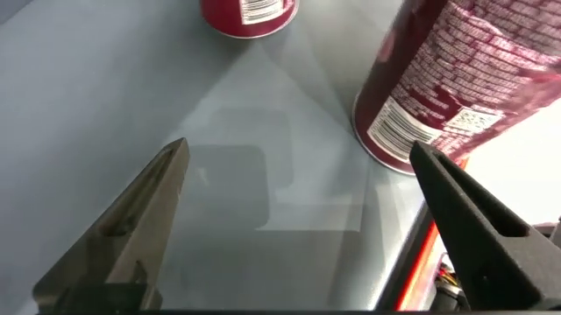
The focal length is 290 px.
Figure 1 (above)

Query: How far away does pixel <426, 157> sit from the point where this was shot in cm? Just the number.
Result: 11
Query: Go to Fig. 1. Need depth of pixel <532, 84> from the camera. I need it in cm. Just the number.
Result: 8
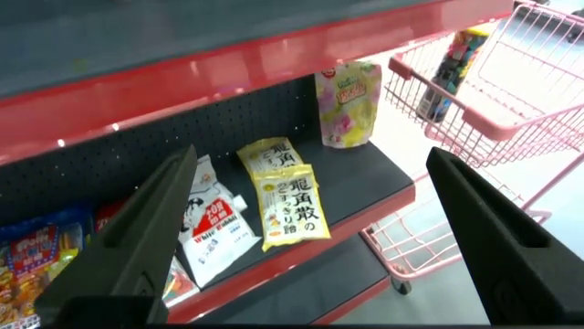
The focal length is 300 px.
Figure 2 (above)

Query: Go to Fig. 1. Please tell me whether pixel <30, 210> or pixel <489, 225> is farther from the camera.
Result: pixel <30, 210>
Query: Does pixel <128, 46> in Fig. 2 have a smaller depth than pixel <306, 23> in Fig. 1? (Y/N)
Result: N
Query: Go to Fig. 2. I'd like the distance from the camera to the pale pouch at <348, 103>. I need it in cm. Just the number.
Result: 70
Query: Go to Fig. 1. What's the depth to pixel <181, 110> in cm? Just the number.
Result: 16
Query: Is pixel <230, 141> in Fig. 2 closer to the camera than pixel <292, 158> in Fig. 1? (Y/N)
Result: N
